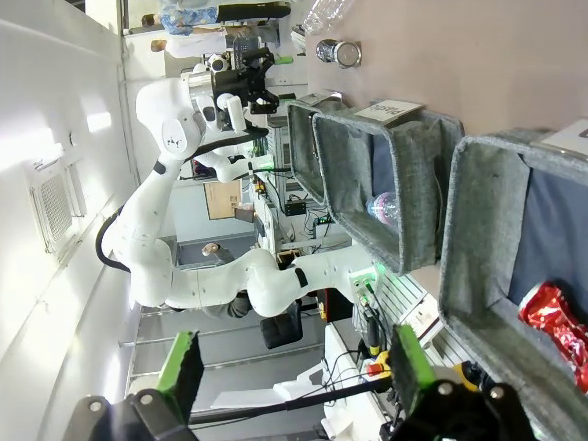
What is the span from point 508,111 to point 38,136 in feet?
10.11

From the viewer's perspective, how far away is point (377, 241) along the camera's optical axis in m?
0.60

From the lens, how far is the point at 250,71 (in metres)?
0.69

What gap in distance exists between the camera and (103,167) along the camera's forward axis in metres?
3.77

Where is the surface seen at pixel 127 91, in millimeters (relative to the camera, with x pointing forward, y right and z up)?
(4711, -2440, 1918)

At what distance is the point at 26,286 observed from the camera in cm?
198.4

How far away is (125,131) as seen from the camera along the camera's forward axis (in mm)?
4713

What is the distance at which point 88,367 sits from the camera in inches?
105.14

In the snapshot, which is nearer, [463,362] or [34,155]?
[463,362]

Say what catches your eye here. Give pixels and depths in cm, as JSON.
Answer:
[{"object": "basket", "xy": [484, 245], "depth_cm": 38.4}, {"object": "red can", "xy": [568, 335], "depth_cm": 24.5}]

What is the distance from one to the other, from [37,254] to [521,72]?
113.17 inches

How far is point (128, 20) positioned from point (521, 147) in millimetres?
5294

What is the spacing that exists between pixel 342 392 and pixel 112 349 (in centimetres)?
335.0

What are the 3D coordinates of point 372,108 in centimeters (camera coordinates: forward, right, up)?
(56.9, 13.0, 18.5)

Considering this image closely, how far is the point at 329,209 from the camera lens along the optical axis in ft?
2.41

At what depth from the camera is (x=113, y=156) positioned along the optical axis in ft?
13.60

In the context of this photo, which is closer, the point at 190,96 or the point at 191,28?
the point at 190,96

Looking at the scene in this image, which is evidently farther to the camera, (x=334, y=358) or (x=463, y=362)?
(x=334, y=358)
